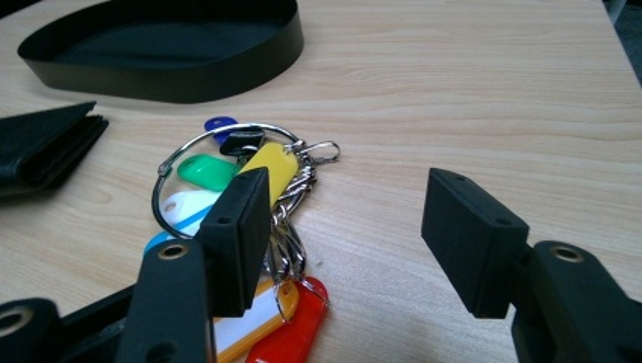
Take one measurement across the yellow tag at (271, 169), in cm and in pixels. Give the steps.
Physical span ~ 2.1 cm
Opposite edges: (256, 154), (287, 185)
Span in pixels = sqrt((287 - 256)**2 + (185 - 154)**2) = 44 px
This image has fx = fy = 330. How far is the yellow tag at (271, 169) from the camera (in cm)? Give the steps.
Distance = focal length * physical span / span in pixels = 330 * 2.1 / 44 = 15.8 cm
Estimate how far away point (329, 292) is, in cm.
13.3
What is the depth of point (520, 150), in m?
0.17
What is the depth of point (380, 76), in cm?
24.0
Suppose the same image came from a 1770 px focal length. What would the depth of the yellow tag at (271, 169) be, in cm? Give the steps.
Distance = focal length * physical span / span in pixels = 1770 * 2.1 / 44 = 84.5 cm
